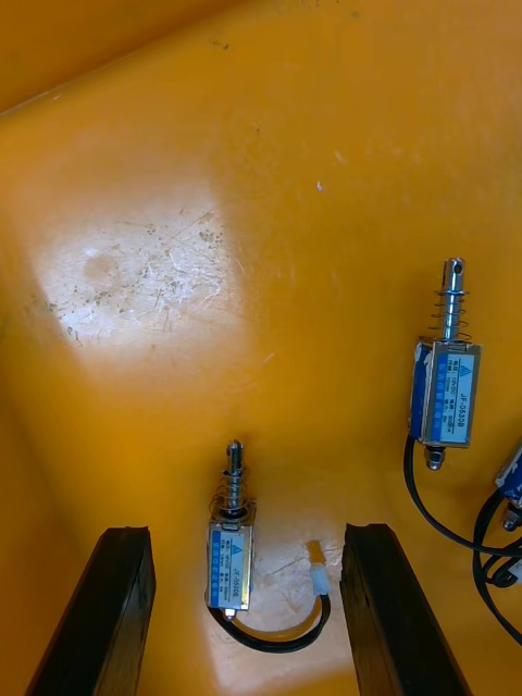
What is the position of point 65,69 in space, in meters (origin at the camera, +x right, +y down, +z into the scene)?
(-0.054, -0.079, 0.124)

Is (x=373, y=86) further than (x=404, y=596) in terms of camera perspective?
Yes

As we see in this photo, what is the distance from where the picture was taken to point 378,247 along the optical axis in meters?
0.130

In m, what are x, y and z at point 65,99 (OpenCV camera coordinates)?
(-0.057, -0.073, 0.130)

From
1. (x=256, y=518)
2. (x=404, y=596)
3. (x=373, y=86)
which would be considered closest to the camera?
(x=404, y=596)

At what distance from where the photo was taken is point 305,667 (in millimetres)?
152

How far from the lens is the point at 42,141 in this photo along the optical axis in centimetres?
13.2

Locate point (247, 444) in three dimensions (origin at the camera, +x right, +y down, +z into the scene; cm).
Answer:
(-0.1, 3.5, 14.1)

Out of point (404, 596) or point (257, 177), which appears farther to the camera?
point (257, 177)

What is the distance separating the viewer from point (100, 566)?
8.8 cm

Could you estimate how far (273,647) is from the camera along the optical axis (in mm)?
149

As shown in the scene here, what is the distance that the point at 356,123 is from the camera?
12.6 cm

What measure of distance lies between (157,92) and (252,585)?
16.4cm

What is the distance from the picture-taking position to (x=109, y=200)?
133mm

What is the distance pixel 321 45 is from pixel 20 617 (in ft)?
0.613

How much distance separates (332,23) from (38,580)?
18.9cm

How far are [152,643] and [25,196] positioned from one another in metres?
0.161

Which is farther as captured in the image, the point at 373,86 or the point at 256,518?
the point at 256,518

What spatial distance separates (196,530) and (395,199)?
0.126 metres

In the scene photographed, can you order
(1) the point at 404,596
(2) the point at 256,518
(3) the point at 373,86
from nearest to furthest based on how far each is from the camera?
(1) the point at 404,596
(3) the point at 373,86
(2) the point at 256,518

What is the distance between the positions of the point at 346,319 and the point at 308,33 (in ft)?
0.278

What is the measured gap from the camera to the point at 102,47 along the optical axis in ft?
0.398

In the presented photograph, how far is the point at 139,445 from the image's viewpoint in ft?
0.471
